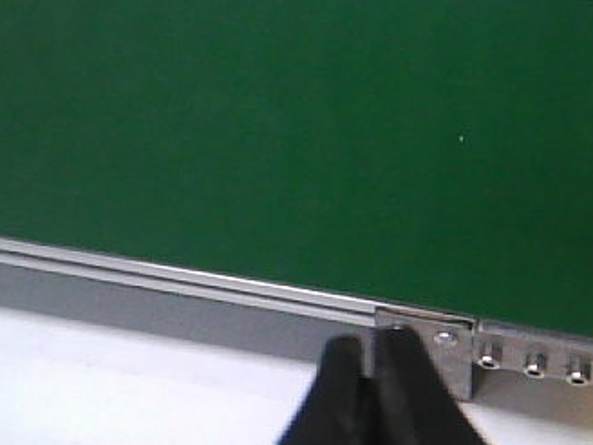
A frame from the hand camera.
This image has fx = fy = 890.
Operator: What is the distance between the camera and the surface at <395, 80>? No need to be exact.
Robot: 34 cm
Operator: Does the surface at <527, 411> sit beyond the 10 cm mark from the camera? Return a boolean.
Robot: true
Operator: Determine whether the surface at <84, 237> is positioned at a distance of less than 78 cm from the camera. Return a boolean.
Robot: true
Operator: How much more distant than the surface at <449, 131> is the surface at <60, 326>? No need to be exact.
Robot: 6 cm
Operator: Please tell me the depth of the surface at <46, 357> as seen from the camera. No need to be exact.
Robot: 38 cm
